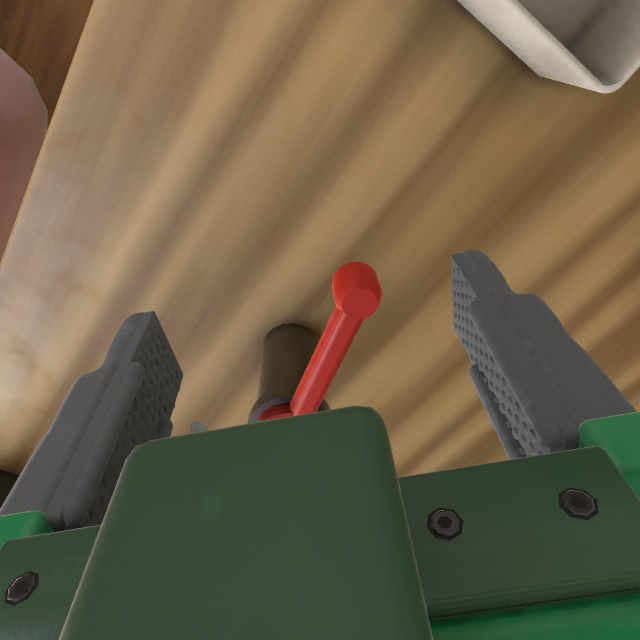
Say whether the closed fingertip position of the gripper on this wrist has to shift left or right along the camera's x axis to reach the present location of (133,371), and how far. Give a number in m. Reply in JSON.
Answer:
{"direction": "left", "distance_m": 0.046}

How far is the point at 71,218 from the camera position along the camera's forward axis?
27.1 cm

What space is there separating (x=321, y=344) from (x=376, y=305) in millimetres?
34

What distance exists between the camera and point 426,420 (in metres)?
0.372

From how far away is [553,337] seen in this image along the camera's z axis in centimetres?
10.6

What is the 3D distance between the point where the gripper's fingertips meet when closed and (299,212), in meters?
0.132

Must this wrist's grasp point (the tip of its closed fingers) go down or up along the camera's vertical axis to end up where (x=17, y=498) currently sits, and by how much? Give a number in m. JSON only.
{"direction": "down", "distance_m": 0.037}

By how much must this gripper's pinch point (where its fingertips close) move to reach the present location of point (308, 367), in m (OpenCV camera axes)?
(-0.002, 0.024, 0.078)

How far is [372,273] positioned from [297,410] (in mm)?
82

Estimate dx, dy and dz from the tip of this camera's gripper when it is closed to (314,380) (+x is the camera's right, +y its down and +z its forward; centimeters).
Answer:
(0.1, 3.0, 7.6)

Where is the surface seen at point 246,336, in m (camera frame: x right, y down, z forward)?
(-0.049, 0.011, 0.321)

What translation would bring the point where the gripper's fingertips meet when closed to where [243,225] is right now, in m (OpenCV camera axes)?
(-0.041, -0.054, 0.120)

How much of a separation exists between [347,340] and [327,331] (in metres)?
0.010

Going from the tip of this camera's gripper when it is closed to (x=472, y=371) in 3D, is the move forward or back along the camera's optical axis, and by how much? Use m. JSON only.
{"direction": "back", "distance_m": 0.022}

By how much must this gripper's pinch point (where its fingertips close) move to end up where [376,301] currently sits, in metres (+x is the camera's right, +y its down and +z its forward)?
(0.029, -0.007, 0.051)

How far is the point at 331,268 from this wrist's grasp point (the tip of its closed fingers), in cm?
14.1

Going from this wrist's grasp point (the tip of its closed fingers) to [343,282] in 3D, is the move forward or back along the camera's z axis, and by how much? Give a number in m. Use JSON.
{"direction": "forward", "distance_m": 0.051}

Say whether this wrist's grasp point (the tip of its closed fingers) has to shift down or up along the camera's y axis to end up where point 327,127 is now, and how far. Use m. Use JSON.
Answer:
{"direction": "up", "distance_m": 0.100}

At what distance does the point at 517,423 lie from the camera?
10.9cm

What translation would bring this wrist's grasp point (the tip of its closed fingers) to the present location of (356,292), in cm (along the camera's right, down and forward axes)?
(2.0, -1.1, 4.8)
